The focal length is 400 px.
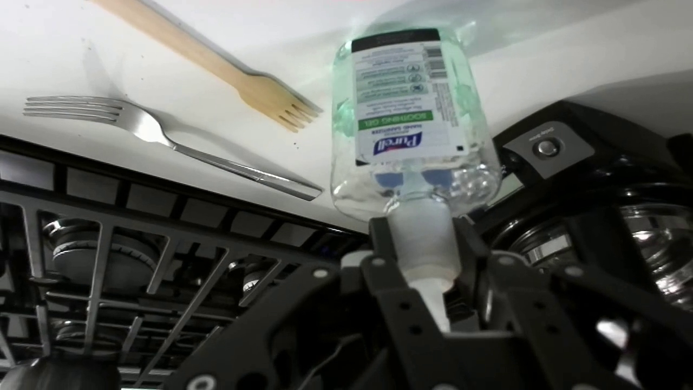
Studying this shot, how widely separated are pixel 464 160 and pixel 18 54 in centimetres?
25.2

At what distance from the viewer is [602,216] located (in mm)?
217

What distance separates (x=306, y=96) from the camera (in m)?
0.257

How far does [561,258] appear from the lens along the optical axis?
0.280 metres

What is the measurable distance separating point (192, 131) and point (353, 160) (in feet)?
0.512

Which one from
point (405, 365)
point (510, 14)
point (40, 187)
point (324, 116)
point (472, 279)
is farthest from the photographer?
point (40, 187)

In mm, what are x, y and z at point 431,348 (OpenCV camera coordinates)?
(17, 31, 81)

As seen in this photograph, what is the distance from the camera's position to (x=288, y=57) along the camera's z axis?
233 mm

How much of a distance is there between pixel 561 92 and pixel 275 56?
0.616 ft

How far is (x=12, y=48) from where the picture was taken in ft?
0.729

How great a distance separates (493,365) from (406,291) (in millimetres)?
27

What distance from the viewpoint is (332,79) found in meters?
0.248

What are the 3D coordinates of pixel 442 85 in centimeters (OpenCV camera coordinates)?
(4.4, -5.2, 18.5)

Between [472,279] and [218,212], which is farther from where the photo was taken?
[218,212]

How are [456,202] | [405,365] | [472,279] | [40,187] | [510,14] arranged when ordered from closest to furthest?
[405,365]
[472,279]
[456,202]
[510,14]
[40,187]

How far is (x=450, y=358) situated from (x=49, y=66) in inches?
10.68

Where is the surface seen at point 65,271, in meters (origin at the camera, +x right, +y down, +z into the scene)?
(-0.302, 0.079, 0.424)

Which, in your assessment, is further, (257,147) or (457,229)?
(257,147)

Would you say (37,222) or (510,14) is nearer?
(510,14)

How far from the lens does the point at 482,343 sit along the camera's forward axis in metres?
0.093

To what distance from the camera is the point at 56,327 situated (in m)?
0.537

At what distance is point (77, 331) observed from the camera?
22.02 inches

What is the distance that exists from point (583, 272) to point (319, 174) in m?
0.230
